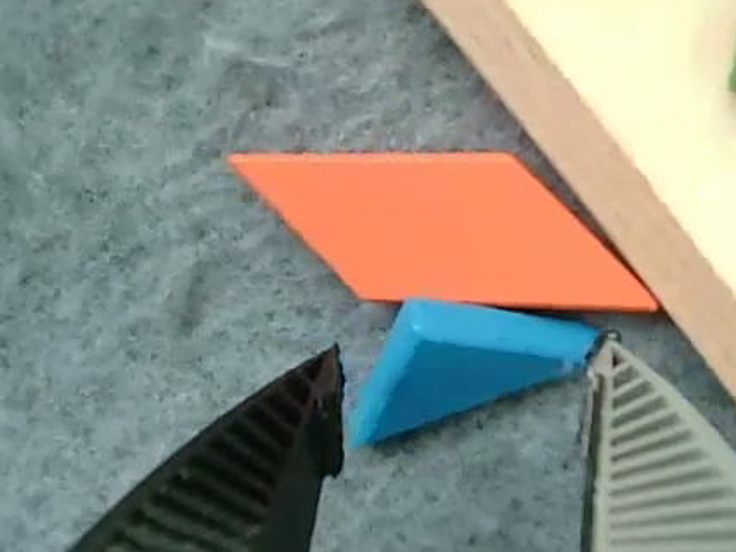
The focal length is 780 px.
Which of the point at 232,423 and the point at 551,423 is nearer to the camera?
the point at 232,423

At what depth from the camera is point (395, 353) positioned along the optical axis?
0.131m

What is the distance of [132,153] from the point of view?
150 mm

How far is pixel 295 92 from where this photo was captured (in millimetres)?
141

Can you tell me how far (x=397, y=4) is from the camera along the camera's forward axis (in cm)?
13.5

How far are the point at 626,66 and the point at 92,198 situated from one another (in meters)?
0.101

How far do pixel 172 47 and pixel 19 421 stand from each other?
3.27 inches

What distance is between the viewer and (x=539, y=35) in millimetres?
128

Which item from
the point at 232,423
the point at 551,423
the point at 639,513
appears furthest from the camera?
the point at 551,423

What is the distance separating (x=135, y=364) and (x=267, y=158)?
0.051 metres

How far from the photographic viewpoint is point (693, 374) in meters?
0.133

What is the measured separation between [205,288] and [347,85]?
0.155 ft

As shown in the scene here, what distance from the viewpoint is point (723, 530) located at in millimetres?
84

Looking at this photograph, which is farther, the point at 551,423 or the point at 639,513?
the point at 551,423

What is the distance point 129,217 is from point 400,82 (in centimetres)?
5.9

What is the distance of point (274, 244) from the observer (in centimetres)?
14.6

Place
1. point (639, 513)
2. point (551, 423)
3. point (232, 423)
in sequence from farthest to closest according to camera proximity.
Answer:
point (551, 423) → point (232, 423) → point (639, 513)

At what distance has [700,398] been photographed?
0.438ft

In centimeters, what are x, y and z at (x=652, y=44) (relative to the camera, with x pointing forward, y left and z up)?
(12.4, -4.6, 3.7)

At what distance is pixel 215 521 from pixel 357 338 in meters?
0.058

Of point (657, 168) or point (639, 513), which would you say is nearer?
point (639, 513)

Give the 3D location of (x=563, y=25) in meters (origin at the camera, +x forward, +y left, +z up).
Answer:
(0.127, -0.032, 0.041)

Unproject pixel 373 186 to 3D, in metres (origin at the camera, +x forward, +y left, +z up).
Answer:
(0.131, -0.001, 0.015)
